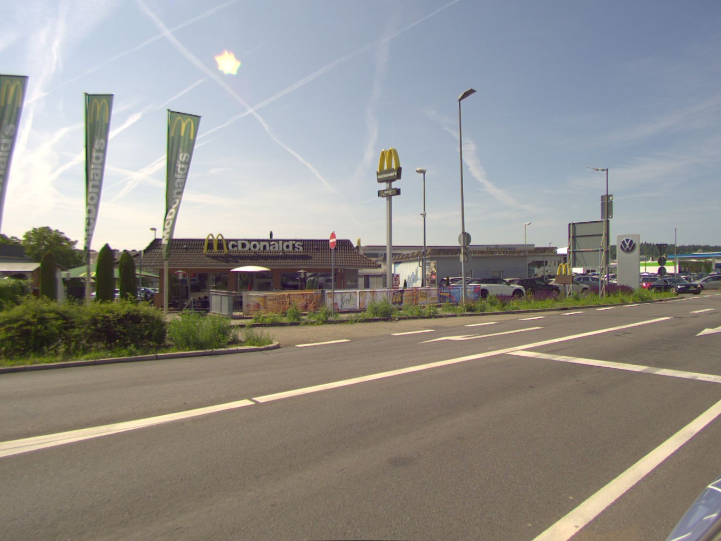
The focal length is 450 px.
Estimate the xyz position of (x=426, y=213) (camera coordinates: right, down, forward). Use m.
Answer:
(4.00, -3.28, 26.74)

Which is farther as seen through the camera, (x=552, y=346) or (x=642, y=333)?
(x=642, y=333)

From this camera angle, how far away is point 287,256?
28.5 m

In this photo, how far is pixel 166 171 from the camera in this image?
2053cm

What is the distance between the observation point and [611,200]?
23.8m

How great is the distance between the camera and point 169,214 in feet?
65.8

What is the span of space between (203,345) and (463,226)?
12.4 metres

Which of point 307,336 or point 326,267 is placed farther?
point 326,267

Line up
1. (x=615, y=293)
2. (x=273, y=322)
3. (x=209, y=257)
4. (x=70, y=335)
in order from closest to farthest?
(x=70, y=335) < (x=273, y=322) < (x=615, y=293) < (x=209, y=257)

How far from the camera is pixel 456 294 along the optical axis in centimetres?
2719

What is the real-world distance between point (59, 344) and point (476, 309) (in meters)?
13.9

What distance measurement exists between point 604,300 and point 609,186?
37.2 feet

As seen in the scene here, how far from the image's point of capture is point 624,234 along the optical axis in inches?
1158

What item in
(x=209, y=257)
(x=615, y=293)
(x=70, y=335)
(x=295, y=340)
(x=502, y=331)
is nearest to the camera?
(x=70, y=335)

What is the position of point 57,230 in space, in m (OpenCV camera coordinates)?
(-53.67, -6.90, 79.36)

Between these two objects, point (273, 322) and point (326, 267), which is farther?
point (326, 267)

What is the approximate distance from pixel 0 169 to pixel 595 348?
65.6ft

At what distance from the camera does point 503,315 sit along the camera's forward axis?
664 inches

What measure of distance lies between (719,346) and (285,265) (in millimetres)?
22280

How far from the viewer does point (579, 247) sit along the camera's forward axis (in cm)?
2510

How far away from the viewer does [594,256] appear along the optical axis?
80.3 feet

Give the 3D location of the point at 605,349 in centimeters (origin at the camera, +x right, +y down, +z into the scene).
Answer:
(476, 147, 868)

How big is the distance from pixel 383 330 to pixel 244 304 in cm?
818
